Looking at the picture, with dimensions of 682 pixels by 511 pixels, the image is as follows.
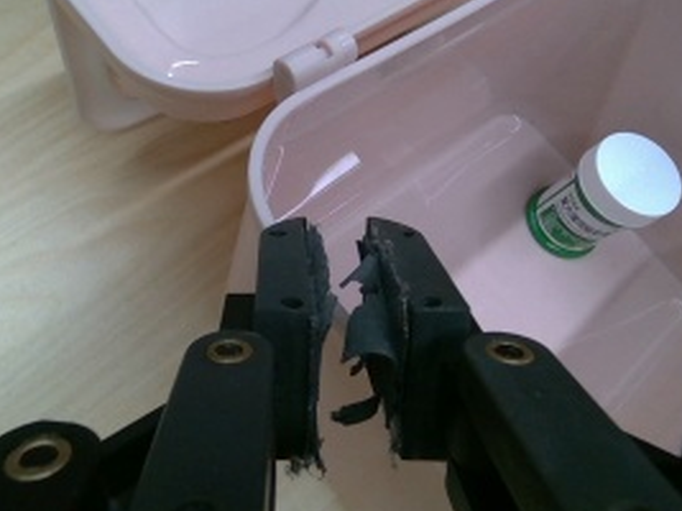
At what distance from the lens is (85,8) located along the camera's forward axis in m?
0.128

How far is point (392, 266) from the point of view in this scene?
9.1 centimetres

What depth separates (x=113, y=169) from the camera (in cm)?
23.8

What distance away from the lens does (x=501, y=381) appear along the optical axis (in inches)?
2.70

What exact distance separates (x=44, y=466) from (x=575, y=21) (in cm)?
25.6

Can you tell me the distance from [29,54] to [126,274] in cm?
12.0

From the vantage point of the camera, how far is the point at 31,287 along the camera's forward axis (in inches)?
8.33

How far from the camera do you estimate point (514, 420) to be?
0.063 meters

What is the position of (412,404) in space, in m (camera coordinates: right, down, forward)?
(0.010, 0.022, 0.082)

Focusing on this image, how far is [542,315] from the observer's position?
27.2 cm

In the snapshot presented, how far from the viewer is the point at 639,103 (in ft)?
0.861

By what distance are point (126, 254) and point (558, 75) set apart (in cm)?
22.2

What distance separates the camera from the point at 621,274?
0.291m

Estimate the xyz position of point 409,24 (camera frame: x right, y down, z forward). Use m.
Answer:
(0.020, -0.069, 0.166)

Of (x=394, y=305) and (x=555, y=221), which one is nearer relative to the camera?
(x=394, y=305)

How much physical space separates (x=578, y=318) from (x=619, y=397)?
39 mm

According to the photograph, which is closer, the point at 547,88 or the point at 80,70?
the point at 80,70

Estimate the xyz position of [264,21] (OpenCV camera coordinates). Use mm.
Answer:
(-23, -71, 165)

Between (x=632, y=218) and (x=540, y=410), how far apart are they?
205 mm

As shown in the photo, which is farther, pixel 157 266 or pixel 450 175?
pixel 450 175

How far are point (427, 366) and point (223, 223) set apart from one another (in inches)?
7.04

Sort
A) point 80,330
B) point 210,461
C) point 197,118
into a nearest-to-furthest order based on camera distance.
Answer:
point 210,461 → point 197,118 → point 80,330

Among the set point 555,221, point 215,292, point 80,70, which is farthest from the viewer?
point 555,221
